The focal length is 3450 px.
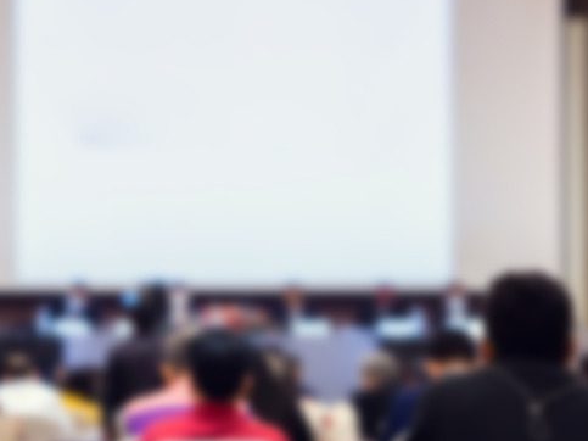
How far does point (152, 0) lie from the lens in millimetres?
31089

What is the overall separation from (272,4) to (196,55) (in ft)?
2.72

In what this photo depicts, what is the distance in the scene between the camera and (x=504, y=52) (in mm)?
31893

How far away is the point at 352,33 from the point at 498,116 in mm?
1799

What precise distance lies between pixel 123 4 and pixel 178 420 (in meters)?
21.8

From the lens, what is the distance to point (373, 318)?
2971cm

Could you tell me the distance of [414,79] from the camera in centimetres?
3117

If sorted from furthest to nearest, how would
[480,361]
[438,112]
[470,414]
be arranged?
[438,112] > [480,361] > [470,414]

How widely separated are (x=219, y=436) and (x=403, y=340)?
56.4 feet

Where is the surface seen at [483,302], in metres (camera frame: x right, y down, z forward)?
(0.34, 0.15, 6.15)

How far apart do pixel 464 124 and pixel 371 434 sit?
50.0 feet

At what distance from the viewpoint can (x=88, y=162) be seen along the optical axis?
1221 inches

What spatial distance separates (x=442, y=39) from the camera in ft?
103

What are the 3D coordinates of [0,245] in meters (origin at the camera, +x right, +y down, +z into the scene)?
(-2.68, 0.23, 31.51)

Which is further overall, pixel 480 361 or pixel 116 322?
pixel 116 322

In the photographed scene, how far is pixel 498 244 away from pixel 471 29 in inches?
79.1

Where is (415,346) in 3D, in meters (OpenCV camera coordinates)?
(0.93, 0.97, 26.48)

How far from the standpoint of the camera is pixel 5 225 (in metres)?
31.4

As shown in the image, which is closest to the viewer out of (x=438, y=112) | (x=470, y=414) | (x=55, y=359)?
(x=470, y=414)

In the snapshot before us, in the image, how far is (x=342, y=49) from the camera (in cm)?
3102

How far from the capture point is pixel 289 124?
3081 cm
